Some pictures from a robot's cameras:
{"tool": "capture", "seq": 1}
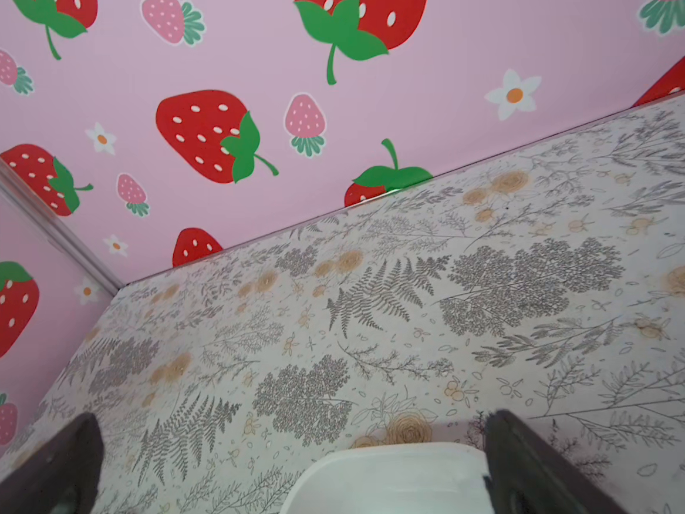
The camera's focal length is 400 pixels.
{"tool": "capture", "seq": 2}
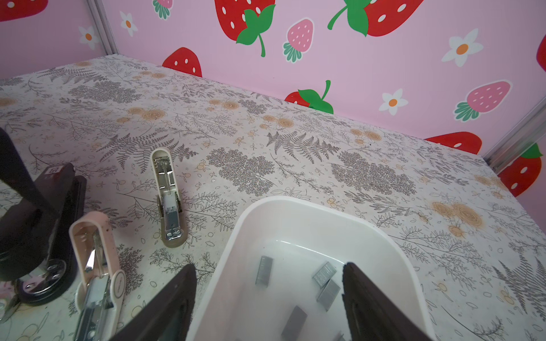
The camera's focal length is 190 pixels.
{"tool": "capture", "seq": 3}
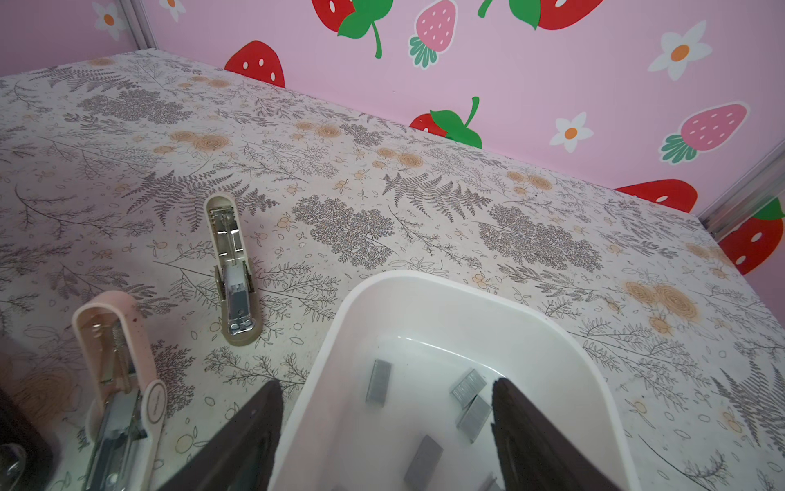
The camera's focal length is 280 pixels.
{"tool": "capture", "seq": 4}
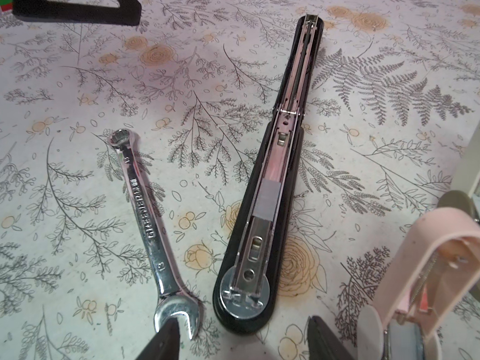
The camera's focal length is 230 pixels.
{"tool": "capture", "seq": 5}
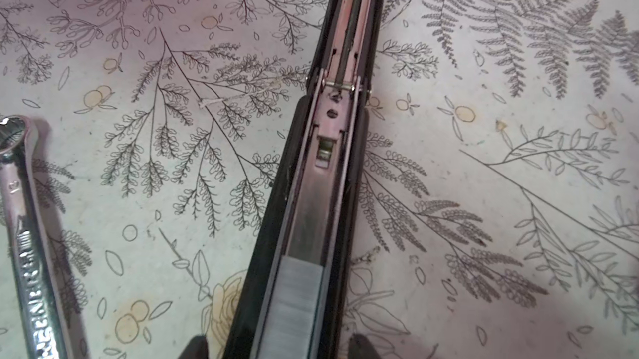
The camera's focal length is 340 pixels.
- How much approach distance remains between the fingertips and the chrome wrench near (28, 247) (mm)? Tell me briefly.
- About 36 millimetres.
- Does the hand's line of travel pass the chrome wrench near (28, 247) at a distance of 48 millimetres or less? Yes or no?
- No.
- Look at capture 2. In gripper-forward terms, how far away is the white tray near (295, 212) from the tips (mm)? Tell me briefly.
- 104 millimetres in the pointing direction.
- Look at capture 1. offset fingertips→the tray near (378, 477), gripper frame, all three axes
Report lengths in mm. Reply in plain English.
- 60 millimetres right, 187 millimetres down and 102 millimetres forward in the hand's frame.
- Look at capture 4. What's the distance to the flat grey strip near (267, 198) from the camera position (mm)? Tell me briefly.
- 137 millimetres or so.
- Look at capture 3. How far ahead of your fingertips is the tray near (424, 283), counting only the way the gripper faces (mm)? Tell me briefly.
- Close to 98 millimetres.
